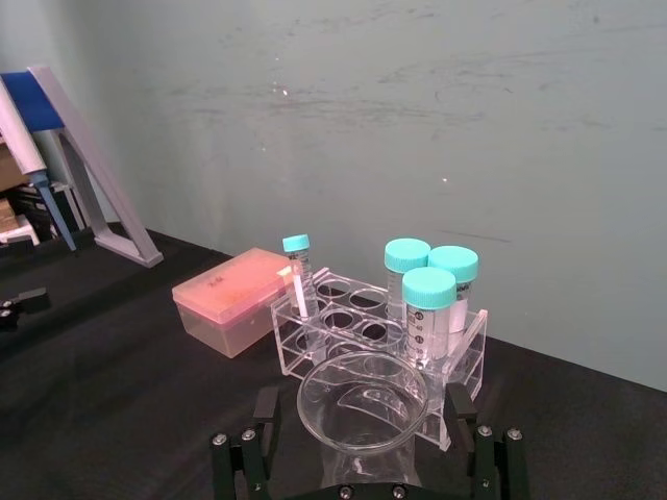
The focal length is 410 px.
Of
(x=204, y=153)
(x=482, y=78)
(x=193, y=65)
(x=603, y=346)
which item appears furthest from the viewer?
(x=204, y=153)

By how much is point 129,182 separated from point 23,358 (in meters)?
1.018

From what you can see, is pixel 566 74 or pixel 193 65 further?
pixel 193 65

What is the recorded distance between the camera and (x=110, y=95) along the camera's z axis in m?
1.178

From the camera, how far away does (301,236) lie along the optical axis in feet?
1.110

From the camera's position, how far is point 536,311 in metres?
0.654

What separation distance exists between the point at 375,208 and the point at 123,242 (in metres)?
0.434

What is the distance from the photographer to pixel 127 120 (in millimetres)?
1182

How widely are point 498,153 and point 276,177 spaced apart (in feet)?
1.547

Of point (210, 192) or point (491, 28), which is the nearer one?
point (491, 28)

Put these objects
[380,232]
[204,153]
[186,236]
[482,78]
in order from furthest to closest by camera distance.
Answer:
[186,236] > [204,153] > [380,232] > [482,78]

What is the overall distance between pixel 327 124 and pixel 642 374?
64.0 cm

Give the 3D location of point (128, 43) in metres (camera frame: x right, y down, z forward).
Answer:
(-0.514, -0.523, 1.023)

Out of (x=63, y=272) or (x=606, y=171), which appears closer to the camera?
(x=606, y=171)

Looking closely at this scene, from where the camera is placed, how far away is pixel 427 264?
29.0cm

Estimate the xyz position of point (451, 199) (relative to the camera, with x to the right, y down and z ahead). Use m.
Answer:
(0.192, -0.083, 0.664)

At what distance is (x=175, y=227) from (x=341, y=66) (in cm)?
80.2

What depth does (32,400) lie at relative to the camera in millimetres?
372

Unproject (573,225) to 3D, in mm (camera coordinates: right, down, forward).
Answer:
(336, -35, 569)

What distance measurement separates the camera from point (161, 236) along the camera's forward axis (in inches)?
27.28

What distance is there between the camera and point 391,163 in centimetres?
70.4

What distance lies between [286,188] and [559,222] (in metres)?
0.532

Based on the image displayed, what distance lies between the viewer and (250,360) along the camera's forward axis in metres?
0.392
